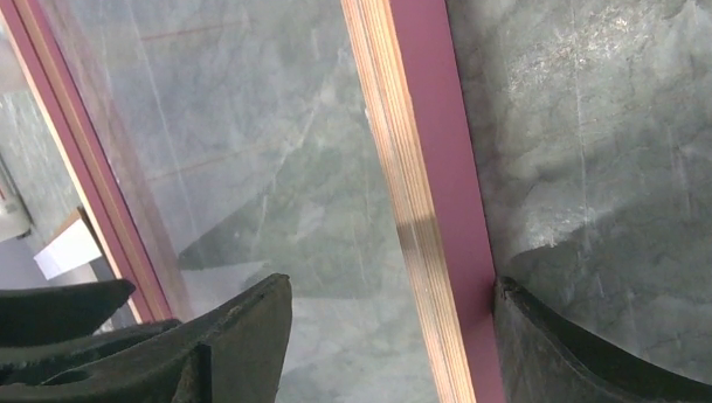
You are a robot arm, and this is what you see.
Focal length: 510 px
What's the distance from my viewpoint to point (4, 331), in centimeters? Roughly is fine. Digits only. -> 34
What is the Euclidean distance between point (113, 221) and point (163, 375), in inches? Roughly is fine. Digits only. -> 13
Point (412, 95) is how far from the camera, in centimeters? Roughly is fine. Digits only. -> 12
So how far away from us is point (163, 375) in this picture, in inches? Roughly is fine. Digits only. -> 3
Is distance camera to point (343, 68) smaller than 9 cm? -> nope
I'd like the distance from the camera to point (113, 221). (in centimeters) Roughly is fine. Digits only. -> 38
